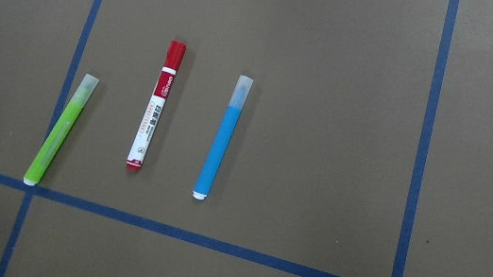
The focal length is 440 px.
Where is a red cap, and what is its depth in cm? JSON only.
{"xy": [177, 51], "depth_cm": 47.8}
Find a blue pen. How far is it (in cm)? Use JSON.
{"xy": [201, 189], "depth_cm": 43.8}
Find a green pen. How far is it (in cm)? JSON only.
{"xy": [48, 150], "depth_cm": 47.0}
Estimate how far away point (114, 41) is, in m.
0.50
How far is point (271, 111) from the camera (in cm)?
45.9
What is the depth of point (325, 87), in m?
0.46
